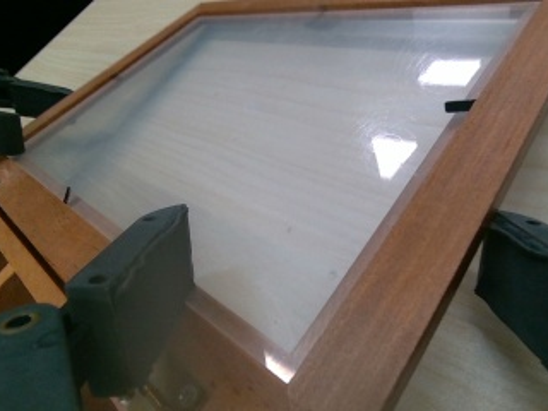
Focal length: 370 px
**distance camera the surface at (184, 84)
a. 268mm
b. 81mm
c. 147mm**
a. 268mm

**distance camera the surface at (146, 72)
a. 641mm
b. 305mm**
b. 305mm

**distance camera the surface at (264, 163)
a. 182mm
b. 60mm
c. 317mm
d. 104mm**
a. 182mm

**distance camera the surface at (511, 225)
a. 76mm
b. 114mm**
a. 76mm

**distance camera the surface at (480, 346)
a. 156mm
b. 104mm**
b. 104mm

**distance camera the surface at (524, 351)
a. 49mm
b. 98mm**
b. 98mm

